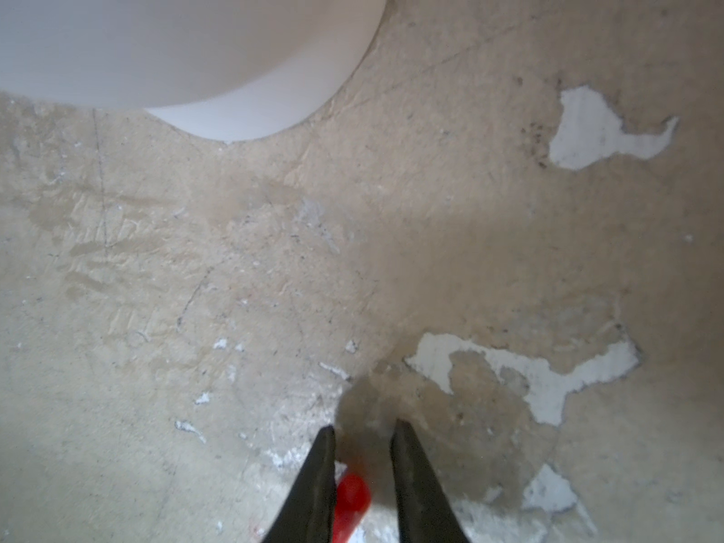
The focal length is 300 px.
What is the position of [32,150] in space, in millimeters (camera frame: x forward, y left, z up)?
(113, 123, 42)

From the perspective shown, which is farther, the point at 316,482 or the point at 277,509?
the point at 277,509

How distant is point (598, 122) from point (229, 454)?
15.1cm

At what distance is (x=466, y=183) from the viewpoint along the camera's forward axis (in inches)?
3.52

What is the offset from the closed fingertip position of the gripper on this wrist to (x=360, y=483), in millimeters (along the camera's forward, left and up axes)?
(3, 1, -13)

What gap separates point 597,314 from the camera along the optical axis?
86 mm

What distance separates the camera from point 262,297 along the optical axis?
102 millimetres

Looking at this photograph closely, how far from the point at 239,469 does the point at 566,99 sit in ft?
0.49

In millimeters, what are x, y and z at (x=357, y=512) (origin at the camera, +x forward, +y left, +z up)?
(96, 2, -70)

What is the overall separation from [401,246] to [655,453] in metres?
0.09

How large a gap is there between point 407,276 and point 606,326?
0.06 metres

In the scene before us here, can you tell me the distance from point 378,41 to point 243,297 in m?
0.09

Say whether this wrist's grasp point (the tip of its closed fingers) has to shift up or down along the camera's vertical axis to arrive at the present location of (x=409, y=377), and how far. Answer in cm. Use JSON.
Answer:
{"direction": "up", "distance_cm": 2.0}

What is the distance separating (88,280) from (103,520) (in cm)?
8.7

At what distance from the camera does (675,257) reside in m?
0.08

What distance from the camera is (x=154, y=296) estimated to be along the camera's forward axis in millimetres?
108

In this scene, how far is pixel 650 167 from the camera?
82mm

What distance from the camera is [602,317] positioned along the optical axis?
0.09 metres

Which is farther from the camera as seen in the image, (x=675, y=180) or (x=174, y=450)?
(x=174, y=450)

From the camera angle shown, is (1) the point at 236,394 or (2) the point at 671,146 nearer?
(2) the point at 671,146

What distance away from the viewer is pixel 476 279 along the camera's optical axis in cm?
9.1

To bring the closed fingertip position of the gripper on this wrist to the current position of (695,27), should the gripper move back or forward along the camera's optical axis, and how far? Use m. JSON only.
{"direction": "back", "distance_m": 0.017}

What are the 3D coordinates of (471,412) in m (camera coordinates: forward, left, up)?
(0.093, -0.033, -0.040)

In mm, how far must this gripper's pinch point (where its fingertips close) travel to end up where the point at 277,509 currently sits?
41

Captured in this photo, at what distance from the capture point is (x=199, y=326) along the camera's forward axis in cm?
10.6
